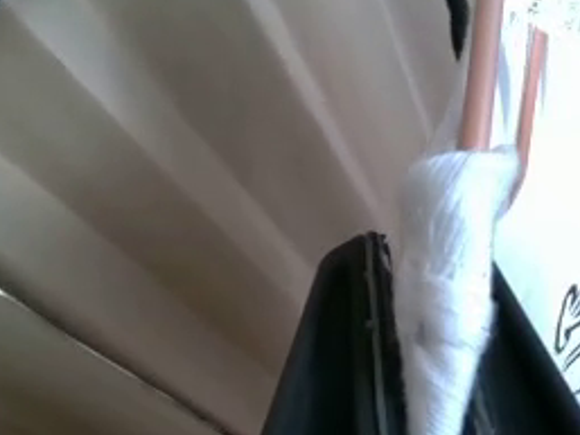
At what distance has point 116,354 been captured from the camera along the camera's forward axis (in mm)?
820

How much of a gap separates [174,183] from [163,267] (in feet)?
0.359

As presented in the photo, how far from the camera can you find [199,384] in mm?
953

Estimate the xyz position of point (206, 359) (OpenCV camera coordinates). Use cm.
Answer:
(-10.9, 19.1, 97.7)

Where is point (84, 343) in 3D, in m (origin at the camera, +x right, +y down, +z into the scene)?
(-0.215, 0.135, 0.785)

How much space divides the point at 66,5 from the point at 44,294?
278mm

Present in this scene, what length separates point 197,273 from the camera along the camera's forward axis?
95.6cm

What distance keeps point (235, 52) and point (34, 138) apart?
11.47 inches

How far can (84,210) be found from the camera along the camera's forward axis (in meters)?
0.802

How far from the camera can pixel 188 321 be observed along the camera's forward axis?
0.956 metres

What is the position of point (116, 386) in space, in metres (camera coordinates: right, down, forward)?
(-0.194, 0.192, 0.830)

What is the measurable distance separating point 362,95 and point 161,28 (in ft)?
1.429

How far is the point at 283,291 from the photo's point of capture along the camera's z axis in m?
1.077

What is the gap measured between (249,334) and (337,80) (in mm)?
411

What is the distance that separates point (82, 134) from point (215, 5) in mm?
229

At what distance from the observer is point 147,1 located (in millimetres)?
813

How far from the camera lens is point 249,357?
1.089 metres

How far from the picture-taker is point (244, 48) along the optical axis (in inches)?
36.87
